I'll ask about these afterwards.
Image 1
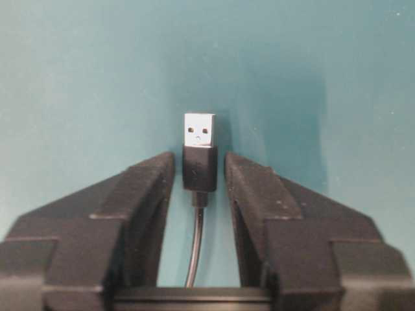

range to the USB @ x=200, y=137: 6 inches
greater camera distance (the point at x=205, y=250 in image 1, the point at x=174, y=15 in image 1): the point at x=205, y=250 in image 1
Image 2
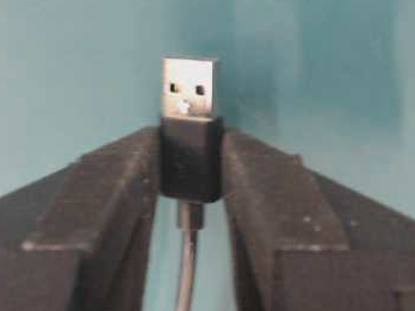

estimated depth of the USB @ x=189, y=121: 6 inches
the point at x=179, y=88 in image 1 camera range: 6 inches
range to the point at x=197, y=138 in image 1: 6 inches
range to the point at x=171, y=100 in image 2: 6 inches
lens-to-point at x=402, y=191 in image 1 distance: 6 inches
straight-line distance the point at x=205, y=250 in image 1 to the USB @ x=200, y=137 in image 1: 2 inches
